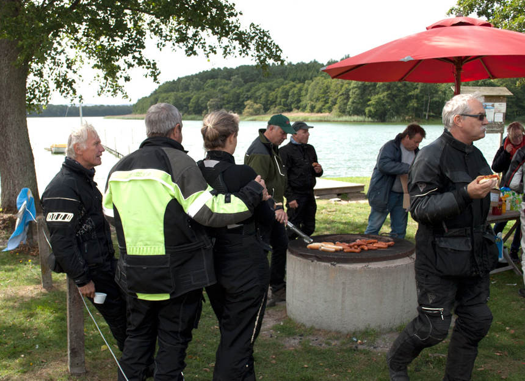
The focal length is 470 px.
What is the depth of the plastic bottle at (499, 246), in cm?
628.5
